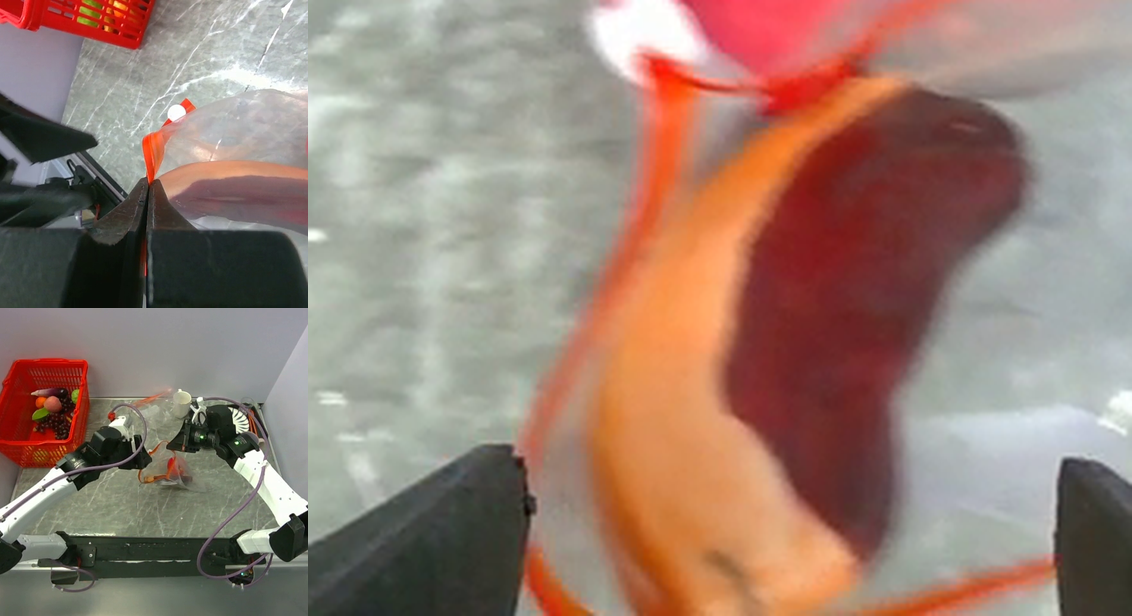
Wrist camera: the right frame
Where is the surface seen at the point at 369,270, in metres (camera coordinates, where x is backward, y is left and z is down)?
(-0.370, 0.102, -0.011)

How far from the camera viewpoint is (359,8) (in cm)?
37.5

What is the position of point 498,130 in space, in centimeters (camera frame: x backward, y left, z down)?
(-38.7, 6.7, -5.5)

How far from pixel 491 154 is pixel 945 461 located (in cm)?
19.1

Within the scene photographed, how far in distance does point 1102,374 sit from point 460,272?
0.247m

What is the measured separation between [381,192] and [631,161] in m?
0.078

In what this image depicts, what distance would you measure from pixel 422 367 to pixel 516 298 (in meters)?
0.035

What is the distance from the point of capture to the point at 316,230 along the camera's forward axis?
366mm

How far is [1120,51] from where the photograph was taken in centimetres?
48.3

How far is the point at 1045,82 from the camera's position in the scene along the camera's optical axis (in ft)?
1.534

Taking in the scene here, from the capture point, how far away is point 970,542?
441 millimetres

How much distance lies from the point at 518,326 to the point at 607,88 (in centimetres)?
8.2

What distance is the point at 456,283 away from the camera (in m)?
0.379

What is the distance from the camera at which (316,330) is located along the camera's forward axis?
364mm

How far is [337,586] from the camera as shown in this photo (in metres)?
0.101

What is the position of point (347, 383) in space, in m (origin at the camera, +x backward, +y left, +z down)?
(-0.366, 0.107, 0.022)

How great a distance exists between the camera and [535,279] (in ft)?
1.274
